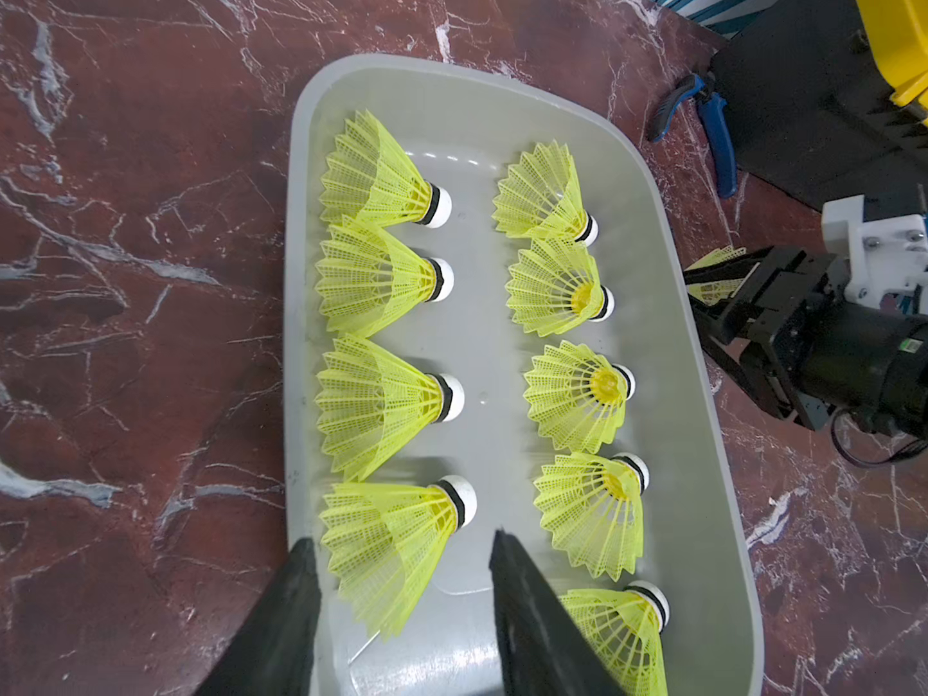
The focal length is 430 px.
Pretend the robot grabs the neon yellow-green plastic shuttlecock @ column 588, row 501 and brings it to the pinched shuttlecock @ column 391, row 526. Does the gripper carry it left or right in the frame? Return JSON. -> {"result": "left"}
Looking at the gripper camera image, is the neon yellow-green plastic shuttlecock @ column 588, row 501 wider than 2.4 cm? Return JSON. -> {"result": true}
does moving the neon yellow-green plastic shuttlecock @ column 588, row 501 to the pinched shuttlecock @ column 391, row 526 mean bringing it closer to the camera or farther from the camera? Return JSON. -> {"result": "closer"}
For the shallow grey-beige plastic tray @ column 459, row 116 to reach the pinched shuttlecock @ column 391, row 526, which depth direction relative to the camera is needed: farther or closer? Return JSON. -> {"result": "closer"}
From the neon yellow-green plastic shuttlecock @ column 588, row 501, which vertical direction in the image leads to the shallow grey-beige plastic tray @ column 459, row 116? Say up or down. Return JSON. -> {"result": "up"}
